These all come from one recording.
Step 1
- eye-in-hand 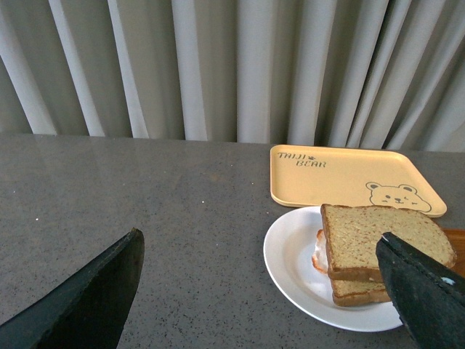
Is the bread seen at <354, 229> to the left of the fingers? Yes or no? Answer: no
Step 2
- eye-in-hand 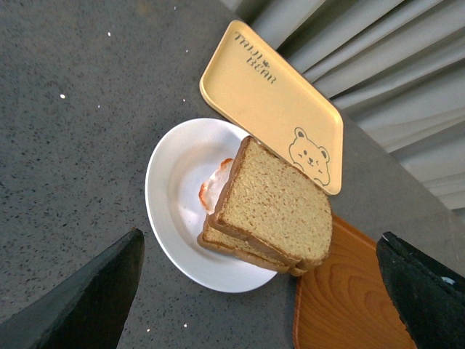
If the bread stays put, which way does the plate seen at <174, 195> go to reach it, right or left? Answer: right
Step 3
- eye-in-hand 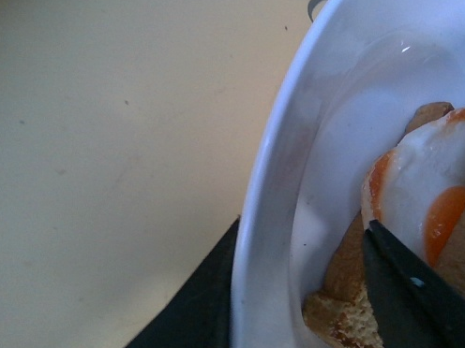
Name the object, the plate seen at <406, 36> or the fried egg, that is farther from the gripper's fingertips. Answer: plate
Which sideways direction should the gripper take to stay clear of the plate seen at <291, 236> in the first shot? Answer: left
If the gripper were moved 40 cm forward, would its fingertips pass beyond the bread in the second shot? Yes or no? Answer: yes
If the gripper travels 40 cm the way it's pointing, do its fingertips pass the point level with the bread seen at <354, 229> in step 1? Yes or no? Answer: yes
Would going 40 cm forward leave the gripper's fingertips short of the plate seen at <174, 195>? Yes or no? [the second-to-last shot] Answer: no
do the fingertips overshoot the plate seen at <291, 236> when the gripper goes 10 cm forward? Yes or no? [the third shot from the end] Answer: no
